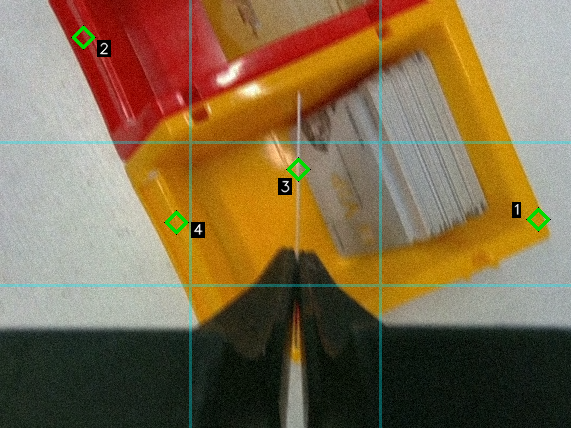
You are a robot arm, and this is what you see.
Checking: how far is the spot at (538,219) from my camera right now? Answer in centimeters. 18.5 centimeters
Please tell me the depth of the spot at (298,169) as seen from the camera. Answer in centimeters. 25.5 centimeters
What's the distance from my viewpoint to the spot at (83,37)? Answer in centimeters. 22.1 centimeters
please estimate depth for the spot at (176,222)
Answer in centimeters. 22.2 centimeters
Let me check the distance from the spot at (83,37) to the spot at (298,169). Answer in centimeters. 13.4 centimeters
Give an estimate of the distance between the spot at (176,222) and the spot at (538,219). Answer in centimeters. 17.4 centimeters
